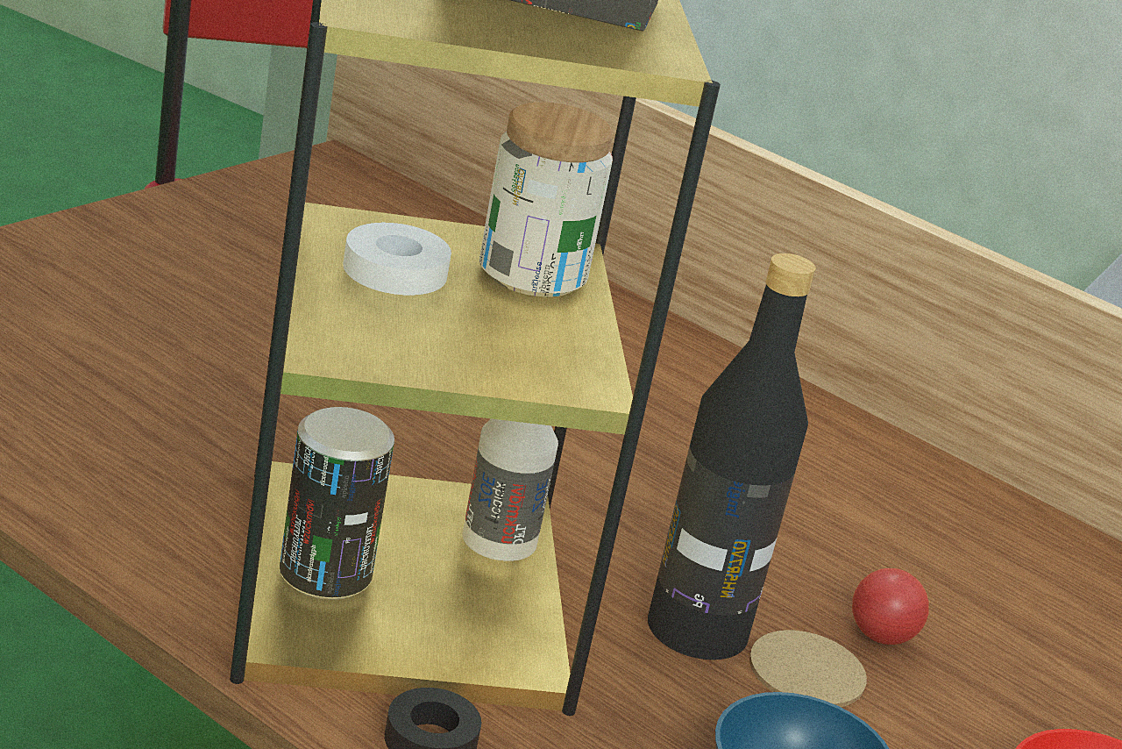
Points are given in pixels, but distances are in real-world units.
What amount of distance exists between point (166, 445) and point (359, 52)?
53.4 centimetres

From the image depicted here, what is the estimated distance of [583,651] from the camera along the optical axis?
128.7cm

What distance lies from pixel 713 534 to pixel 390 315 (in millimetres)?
277

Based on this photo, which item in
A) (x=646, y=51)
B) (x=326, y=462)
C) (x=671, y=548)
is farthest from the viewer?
(x=671, y=548)

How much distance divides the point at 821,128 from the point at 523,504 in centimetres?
232.5

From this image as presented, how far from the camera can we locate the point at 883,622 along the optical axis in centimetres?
142.5

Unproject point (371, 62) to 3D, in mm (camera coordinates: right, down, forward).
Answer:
(-201, -329, 2051)

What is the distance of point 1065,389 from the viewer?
64.94 inches

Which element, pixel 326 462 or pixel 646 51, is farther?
pixel 326 462

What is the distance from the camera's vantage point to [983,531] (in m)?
1.63

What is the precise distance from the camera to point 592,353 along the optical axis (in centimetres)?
126.9

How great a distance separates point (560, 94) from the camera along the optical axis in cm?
190.3

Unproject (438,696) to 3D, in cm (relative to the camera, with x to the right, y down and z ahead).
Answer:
(-8.0, 21.2, 127.5)

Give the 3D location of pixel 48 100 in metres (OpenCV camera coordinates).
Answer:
(-1.098, -0.587, 4.158)

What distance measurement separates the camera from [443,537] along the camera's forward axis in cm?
144.7

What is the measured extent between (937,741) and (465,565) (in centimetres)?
35.9

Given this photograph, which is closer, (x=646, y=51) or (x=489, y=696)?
(x=646, y=51)

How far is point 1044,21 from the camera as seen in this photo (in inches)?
131.15

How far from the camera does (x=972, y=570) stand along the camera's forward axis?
5.153 feet

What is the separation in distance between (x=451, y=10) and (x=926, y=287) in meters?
0.70

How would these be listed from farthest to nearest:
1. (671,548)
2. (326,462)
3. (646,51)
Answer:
(671,548), (326,462), (646,51)

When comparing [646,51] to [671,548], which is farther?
[671,548]

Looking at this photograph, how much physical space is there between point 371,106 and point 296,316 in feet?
2.84
